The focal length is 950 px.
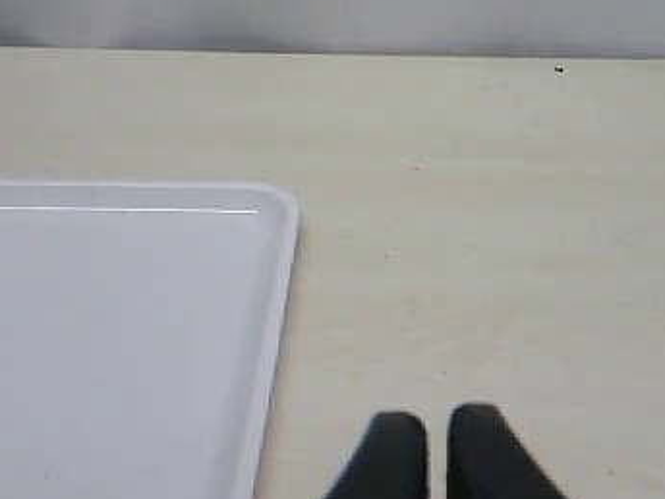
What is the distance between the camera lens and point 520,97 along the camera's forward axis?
620mm

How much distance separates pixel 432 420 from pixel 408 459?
0.895 feet

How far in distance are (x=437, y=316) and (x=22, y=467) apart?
0.18 meters

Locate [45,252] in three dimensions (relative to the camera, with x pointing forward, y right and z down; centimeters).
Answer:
(47.5, -13.9, 0.1)

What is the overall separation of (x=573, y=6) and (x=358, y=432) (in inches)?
16.00

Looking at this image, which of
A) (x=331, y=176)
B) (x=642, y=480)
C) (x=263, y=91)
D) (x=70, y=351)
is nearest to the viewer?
(x=642, y=480)

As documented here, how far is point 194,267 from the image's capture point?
46.2cm

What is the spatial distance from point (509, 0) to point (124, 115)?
27.2 cm

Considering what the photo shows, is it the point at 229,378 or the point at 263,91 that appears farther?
the point at 263,91

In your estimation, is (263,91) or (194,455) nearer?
(194,455)

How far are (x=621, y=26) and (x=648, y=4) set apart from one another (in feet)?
0.07

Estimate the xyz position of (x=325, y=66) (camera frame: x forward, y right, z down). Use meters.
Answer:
(0.667, -0.004, -0.127)

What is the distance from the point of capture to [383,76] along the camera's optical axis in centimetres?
65.0

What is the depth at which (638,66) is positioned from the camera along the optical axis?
656 mm

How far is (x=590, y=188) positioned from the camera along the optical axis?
52.1 cm

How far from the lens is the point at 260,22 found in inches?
26.80

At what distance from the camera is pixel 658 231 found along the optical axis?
0.48 m

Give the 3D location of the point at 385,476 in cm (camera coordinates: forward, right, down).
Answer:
(9.6, 0.5, 2.3)

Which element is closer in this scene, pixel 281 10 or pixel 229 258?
pixel 229 258

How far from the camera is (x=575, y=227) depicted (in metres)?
0.49

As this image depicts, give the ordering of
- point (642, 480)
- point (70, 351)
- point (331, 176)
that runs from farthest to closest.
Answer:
point (331, 176)
point (70, 351)
point (642, 480)

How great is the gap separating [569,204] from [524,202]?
2.4cm

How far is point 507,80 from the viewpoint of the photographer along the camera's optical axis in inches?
25.20
